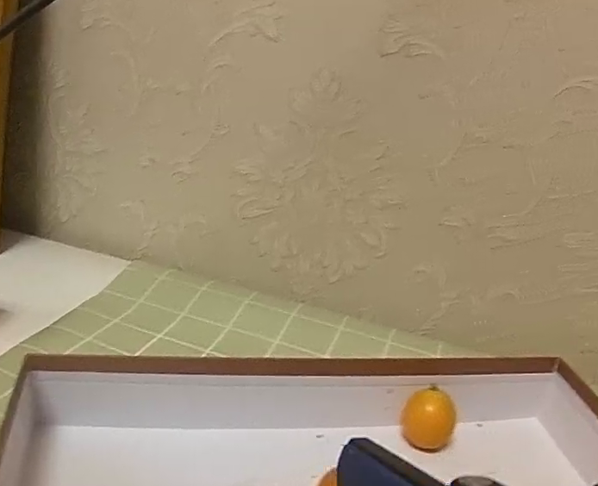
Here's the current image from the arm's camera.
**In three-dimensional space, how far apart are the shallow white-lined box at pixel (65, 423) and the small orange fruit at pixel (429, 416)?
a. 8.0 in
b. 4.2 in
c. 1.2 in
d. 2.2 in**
a

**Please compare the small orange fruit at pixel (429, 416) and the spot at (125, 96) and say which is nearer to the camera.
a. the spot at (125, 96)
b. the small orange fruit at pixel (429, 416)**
b

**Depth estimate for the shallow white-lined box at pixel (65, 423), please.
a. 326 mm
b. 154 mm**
a

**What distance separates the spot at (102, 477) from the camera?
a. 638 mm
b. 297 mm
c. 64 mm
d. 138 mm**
b

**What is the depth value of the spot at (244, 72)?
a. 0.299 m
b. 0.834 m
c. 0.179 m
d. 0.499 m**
d

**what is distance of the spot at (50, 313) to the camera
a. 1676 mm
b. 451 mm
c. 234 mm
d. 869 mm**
b

